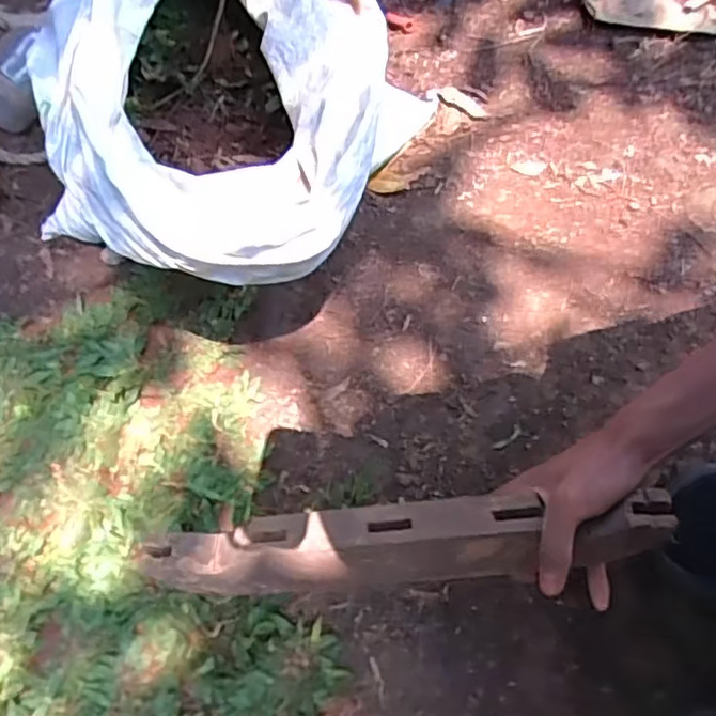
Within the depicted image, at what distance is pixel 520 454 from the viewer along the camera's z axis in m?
0.624

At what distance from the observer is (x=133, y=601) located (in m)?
0.608

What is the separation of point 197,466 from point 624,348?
1.371 feet

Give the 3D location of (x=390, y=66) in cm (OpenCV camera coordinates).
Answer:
(4.2, -38.4, 87.9)

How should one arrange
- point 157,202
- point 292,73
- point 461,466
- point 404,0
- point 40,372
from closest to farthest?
1. point 157,202
2. point 292,73
3. point 461,466
4. point 40,372
5. point 404,0

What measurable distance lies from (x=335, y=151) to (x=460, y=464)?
0.295 m

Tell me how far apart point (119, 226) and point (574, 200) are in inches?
18.92

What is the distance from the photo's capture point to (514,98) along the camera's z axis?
0.823m

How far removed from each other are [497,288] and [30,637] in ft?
1.764

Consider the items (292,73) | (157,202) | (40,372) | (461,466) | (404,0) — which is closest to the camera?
(157,202)

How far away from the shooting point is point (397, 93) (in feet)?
2.704

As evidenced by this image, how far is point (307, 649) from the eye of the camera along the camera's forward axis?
56.1cm

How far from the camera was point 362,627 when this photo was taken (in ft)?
1.890

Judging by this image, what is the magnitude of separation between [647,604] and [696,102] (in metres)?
0.579

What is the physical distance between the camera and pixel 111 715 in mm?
575

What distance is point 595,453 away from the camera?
468 mm

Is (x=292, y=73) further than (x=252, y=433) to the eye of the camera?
No

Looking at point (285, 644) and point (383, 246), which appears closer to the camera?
point (285, 644)

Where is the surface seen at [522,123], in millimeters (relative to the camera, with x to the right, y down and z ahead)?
(194, -281, 800)

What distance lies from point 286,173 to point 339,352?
20.9 centimetres

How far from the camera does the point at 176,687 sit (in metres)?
0.579

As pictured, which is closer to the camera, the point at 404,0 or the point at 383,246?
the point at 383,246

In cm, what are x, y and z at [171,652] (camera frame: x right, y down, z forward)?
(-15.7, 24.6, 59.5)
